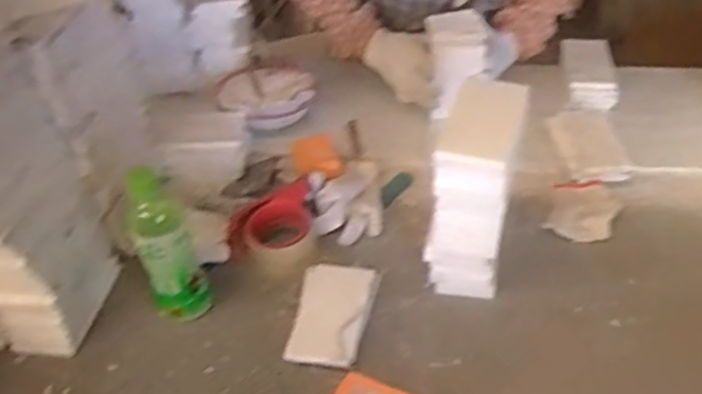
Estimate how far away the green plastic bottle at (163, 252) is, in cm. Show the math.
Edge pixels: (135, 166), (192, 319)
True span ≈ 18.8 cm
Span in the image = √((192 - 135)² + (319 - 166)²) = 163 px
Focal length ≈ 680 px
Depth = focal length · true span / span in the image = 680 · 18.8 / 163 = 78.4 cm
